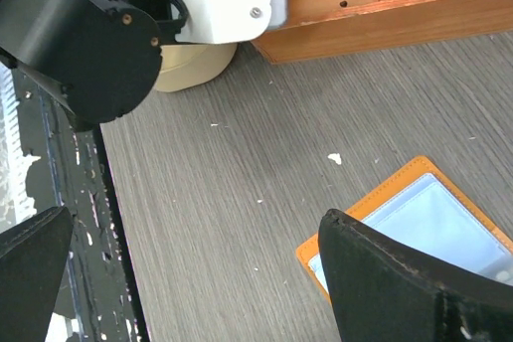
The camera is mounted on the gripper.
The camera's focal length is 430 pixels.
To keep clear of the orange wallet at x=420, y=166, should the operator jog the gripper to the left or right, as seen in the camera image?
Left

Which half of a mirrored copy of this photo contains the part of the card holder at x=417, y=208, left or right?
Left

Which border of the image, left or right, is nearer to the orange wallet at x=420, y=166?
Right

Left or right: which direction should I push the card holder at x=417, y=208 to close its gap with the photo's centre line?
Left

